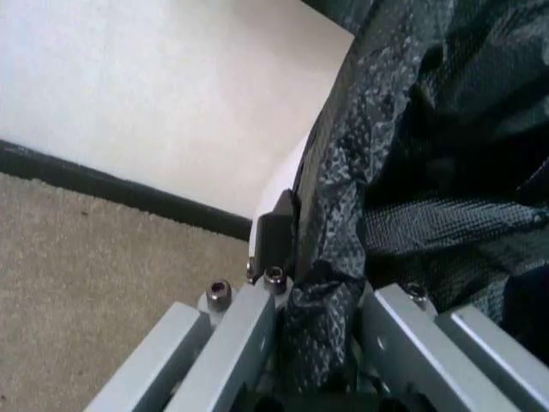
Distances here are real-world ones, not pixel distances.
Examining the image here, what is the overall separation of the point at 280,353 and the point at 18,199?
1.758ft

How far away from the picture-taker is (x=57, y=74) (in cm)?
35.6

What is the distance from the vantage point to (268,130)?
46.1cm

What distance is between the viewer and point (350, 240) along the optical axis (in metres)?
0.084

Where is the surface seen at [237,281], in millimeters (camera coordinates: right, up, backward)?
(-78, -120, -592)

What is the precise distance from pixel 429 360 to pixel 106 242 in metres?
0.530

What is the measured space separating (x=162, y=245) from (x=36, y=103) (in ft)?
0.827

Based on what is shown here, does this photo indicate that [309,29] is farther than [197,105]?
No

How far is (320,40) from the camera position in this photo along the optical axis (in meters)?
0.371

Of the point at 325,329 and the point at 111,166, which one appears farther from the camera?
the point at 111,166

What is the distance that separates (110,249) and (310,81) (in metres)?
0.396

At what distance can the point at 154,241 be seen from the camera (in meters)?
0.528

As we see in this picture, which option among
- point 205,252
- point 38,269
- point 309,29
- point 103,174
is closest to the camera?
point 309,29

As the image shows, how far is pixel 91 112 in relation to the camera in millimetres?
397

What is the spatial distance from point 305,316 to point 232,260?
537 millimetres

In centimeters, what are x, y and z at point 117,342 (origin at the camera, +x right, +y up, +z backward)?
(-24.2, -15.9, -42.5)

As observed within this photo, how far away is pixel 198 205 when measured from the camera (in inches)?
22.06

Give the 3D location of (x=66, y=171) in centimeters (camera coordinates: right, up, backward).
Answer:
(-34.4, 4.3, -45.4)

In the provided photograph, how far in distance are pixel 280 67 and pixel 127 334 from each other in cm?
38.9

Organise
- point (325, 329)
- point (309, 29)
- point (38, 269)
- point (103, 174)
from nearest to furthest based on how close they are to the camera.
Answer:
point (325, 329), point (309, 29), point (38, 269), point (103, 174)

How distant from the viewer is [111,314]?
0.438 m

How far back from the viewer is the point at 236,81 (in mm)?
396

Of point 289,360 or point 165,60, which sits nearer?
point 289,360
